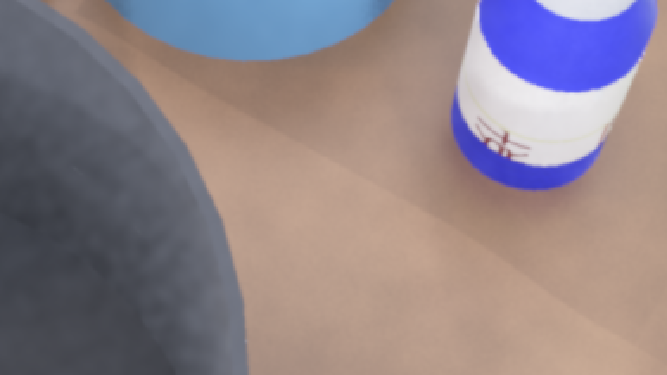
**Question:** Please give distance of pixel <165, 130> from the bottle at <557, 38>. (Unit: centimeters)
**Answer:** 11.2 cm

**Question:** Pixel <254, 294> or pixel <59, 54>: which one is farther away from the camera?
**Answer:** pixel <254, 294>

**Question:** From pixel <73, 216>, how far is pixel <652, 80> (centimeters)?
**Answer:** 17.0 cm

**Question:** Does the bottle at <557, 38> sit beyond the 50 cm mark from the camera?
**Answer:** nope

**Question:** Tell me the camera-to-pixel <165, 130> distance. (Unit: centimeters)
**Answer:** 34.0 cm

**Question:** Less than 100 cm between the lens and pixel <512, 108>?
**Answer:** yep

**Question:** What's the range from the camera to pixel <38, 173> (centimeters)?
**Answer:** 41.9 cm

